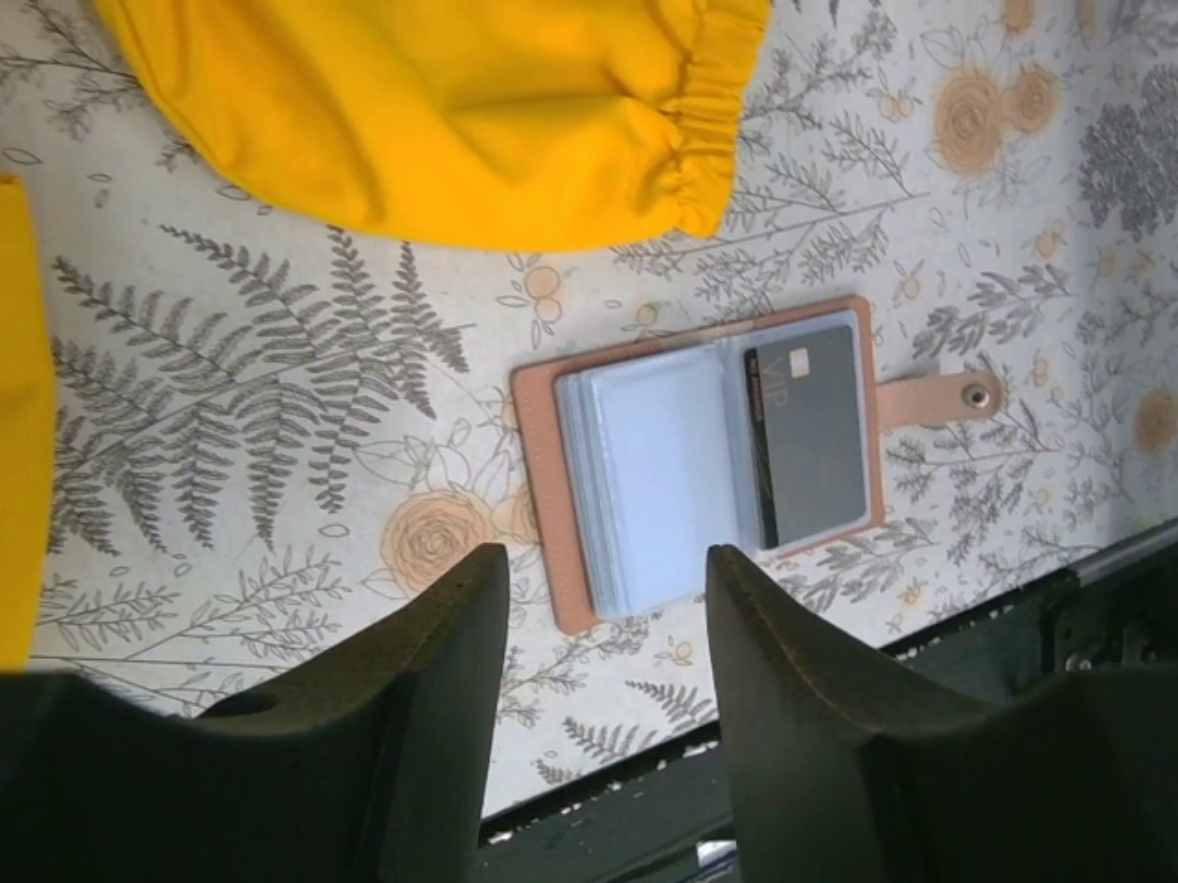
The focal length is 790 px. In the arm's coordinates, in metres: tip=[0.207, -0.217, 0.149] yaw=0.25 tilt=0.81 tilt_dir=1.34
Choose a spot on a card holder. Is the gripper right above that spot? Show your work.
Card holder: pixel (648, 482)
Spot straight below the gripper: (437, 440)
Error right in the picture ≈ 0.075 m
Error up in the picture ≈ -0.019 m
Picture right, in the arm's axes = (cos(yaw), sin(yaw)) = (cos(0.25), sin(0.25)) = (0.969, 0.247)
Picture up, in the arm's axes = (-sin(yaw), cos(yaw)) = (-0.247, 0.969)
Move = error right × picture right + error up × picture up = 0.075 × (0.969, 0.247) + (-0.019) × (-0.247, 0.969) = (0.077, 0.000) m
New position = tip + move = (0.207, -0.217) + (0.077, 0.000) = (0.284, -0.217) m
Distance to move = √(0.077² + 0.000²) = 0.077 m
Lined up (within 0.02 m)? 0.077 ≥ 0.02, so no
